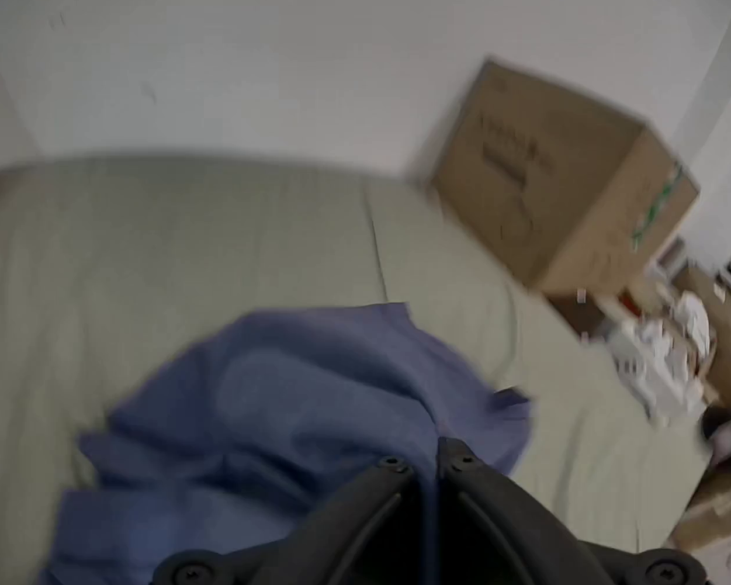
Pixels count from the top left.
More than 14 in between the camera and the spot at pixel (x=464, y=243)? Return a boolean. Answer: True
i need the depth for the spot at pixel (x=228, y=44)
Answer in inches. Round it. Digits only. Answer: 26
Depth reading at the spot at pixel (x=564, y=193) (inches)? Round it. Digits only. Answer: 25
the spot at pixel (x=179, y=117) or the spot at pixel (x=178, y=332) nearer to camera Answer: spot at pixel (x=178, y=332)
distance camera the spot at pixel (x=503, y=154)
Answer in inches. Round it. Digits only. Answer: 31
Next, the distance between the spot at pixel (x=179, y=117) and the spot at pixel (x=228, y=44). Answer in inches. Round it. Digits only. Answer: 9
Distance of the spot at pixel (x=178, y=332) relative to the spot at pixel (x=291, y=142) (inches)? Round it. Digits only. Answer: 27
